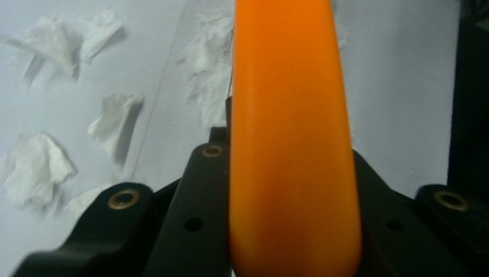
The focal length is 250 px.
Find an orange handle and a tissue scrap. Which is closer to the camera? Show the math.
Orange handle: at (294, 216), depth ≈ 5.8 cm
Tissue scrap: at (36, 166), depth ≈ 18.3 cm
Comparison: 5.8 < 18.3
Closer to the camera: orange handle
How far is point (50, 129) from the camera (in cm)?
18.9
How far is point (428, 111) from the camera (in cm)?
16.5
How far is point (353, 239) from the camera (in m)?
0.058
